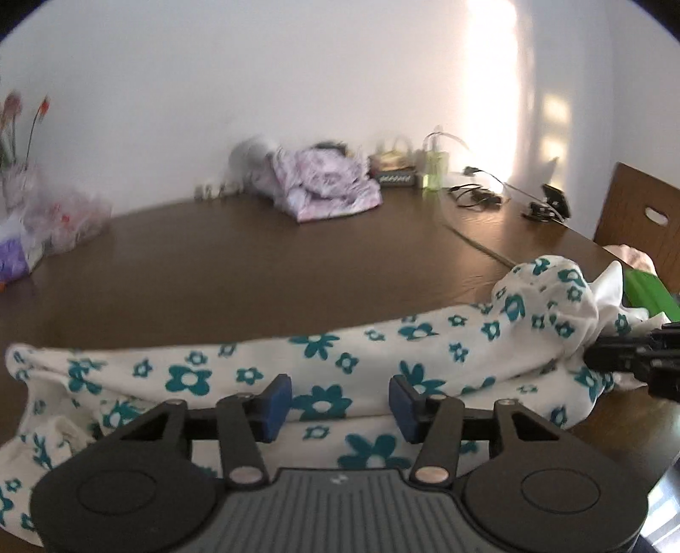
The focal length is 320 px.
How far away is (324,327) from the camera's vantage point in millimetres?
245

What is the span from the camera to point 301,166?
0.510 m

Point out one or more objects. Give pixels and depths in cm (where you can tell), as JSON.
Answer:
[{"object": "wooden chair", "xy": [637, 204]}, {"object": "crumpled lilac floral cloth", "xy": [327, 185], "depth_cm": 50.2}, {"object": "dark wooden bench", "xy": [221, 260], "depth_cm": 35.7}]

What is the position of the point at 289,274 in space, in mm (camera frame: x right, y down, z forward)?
(-52, -34, 319)

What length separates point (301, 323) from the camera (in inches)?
9.84

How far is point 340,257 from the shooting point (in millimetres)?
352

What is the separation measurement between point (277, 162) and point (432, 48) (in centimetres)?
52.6

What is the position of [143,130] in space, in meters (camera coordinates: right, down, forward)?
(-0.464, -0.416, 0.551)

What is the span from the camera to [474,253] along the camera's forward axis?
1.193 feet

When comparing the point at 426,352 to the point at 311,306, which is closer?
the point at 426,352

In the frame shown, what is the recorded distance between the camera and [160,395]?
143 millimetres

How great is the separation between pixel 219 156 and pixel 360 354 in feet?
2.214

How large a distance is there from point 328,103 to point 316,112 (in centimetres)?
3.8

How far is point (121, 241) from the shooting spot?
17.87 inches

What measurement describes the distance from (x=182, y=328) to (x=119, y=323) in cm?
8.0

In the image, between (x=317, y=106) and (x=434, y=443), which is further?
(x=317, y=106)

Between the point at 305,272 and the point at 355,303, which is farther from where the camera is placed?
the point at 305,272

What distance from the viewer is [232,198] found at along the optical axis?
0.618m
